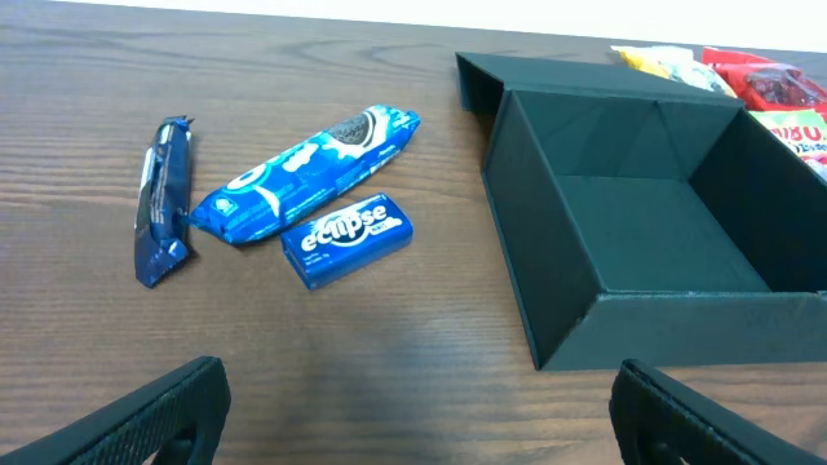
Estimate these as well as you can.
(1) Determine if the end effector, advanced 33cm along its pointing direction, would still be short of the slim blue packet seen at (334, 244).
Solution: No.
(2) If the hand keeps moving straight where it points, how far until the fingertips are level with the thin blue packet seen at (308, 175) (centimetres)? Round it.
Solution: 20cm.
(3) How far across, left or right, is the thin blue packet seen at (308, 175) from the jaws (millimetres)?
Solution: Left by 71mm.
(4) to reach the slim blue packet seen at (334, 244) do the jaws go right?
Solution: No.
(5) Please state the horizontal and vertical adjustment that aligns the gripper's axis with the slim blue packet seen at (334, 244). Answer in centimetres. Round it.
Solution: Left by 5cm / down by 5cm.
